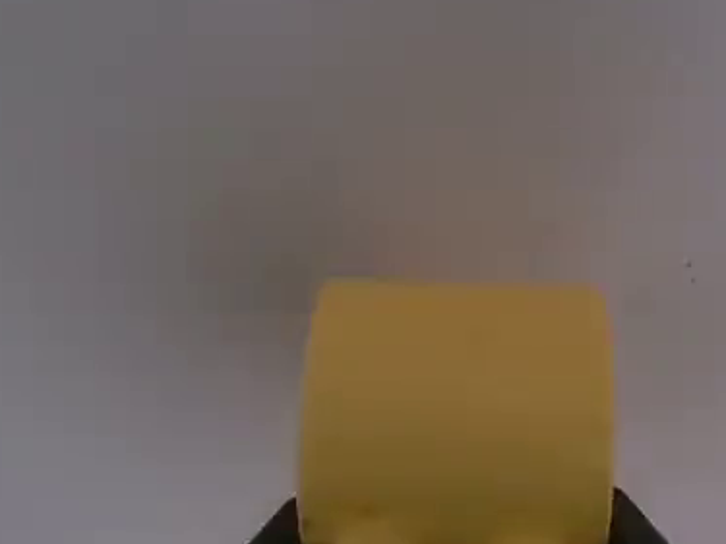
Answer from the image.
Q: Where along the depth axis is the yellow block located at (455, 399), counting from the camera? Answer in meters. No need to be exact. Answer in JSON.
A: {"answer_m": 0.08}
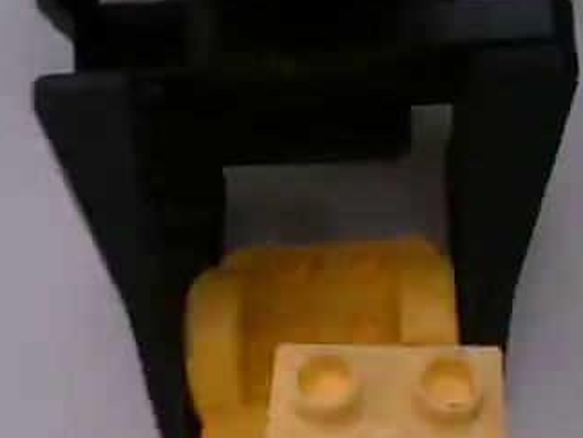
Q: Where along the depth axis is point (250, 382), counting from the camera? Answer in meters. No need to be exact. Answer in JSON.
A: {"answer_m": 0.14}
